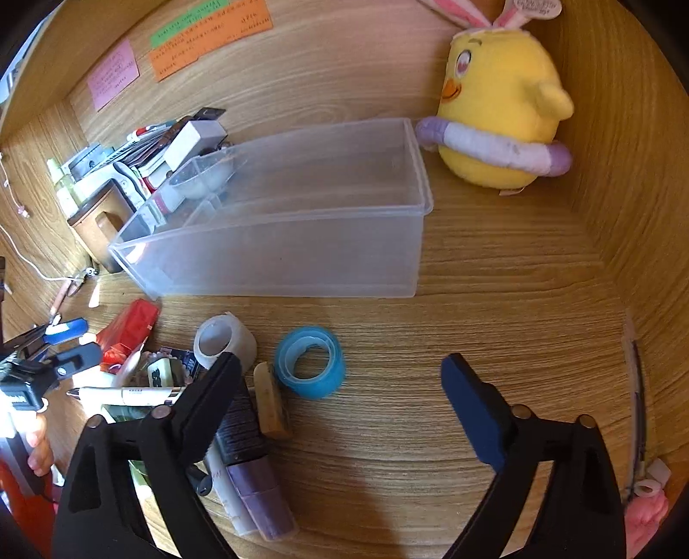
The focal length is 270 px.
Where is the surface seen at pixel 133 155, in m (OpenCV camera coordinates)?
(-0.282, -0.178, 0.250)

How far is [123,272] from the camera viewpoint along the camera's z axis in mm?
285

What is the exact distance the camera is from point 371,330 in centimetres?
16.4

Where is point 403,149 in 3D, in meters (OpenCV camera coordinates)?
(0.063, -0.134, 0.233)

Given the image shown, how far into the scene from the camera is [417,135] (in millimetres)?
215

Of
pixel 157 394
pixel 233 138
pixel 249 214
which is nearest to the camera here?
pixel 157 394

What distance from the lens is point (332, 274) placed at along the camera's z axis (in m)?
0.166

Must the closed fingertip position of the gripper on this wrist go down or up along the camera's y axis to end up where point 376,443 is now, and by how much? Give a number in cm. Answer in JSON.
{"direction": "down", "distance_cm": 4.5}

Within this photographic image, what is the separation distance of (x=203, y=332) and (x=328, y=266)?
3.68 inches

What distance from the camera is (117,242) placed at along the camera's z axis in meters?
0.177

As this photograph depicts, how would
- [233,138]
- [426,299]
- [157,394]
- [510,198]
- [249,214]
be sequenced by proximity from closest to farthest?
[157,394] < [426,299] < [510,198] < [249,214] < [233,138]

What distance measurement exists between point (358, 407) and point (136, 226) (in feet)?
0.813

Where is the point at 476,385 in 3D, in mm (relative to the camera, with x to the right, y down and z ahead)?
(47, 34, 77)

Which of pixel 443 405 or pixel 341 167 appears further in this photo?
pixel 341 167

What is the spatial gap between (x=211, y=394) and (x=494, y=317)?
0.528 feet

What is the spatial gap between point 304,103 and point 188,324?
1.009 ft

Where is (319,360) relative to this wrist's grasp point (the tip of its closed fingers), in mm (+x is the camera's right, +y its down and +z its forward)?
(-13, 9, 28)

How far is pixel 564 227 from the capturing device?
18.3 centimetres

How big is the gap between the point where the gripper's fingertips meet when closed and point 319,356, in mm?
34

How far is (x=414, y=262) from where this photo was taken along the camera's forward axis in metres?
0.146

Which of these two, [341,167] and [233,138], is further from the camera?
[233,138]

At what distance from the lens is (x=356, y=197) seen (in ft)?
0.861

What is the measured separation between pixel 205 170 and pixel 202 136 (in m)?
0.056

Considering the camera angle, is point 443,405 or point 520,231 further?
point 520,231

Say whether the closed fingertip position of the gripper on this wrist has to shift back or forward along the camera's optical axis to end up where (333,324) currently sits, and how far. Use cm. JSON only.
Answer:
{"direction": "forward", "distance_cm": 4.3}

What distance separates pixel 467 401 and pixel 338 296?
0.393 feet

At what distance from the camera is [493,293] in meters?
0.161
